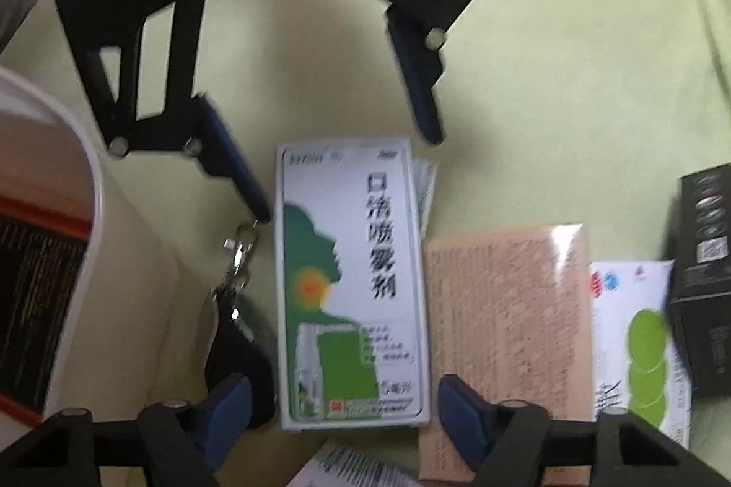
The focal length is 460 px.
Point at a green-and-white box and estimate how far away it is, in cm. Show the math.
Location: (352, 308)
Opposite edges: (345, 140), (355, 427)
Apparent span = sqrt((355 - 345)**2 + (427 - 140)**2) = 287 px
Physical span ~ 11.6 cm
Depth = focal length * physical span / apparent span = 460 * 11.6 / 287 = 18.6 cm
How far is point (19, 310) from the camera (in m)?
0.203
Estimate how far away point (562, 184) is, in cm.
26.8
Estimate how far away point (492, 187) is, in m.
0.262
